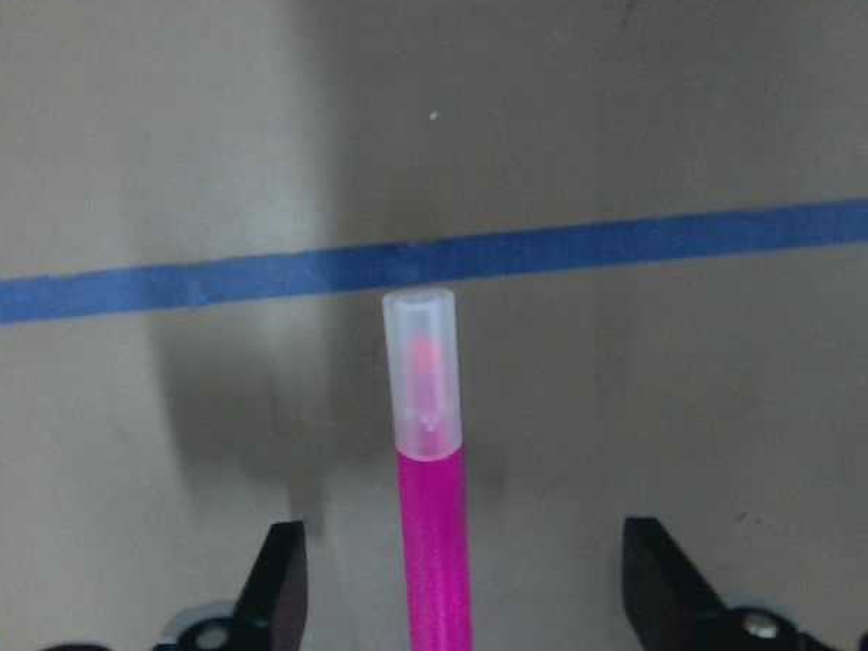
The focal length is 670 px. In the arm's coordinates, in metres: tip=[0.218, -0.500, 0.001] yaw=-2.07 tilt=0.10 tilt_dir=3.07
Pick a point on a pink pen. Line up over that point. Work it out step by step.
Pink pen: pixel (417, 315)
Spot straight below the gripper: (460, 539)
Error right in the image ~ -0.011 m
Error up in the image ~ 0.057 m
Image right, in the arm's axes = (cos(yaw), sin(yaw)) = (cos(-2.07), sin(-2.07)) = (-0.479, -0.878)
Image up, in the arm's axes = (-sin(yaw), cos(yaw)) = (0.878, -0.479)
Move = error right * image right + error up * image up = -0.011 * (-0.479, -0.878) + 0.057 * (0.878, -0.479) = (0.055, -0.018) m
New position = tip + move = (0.218, -0.500) + (0.055, -0.018) = (0.273, -0.518) m
Distance to move = sqrt(0.055**2 + (-0.018)**2) = 0.058 m
Lined up before moving (within 0.02 m)? 0.058 >= 0.02, so no
